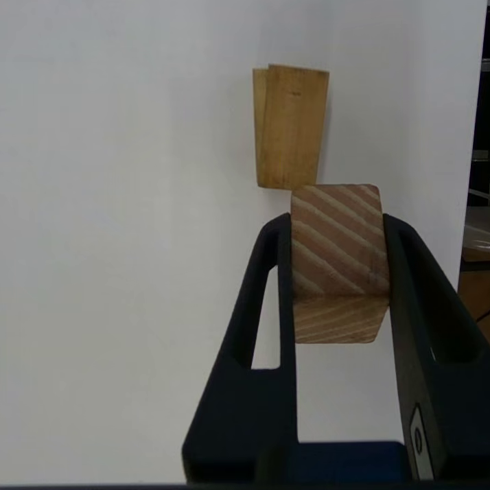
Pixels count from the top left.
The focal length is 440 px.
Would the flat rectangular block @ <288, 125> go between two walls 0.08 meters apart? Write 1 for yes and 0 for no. 1
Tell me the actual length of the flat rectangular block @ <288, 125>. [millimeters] around 61 millimeters
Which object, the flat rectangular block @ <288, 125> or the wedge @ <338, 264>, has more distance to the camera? It's the flat rectangular block.
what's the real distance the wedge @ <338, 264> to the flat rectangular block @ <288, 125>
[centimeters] About 13.4 centimeters apart.
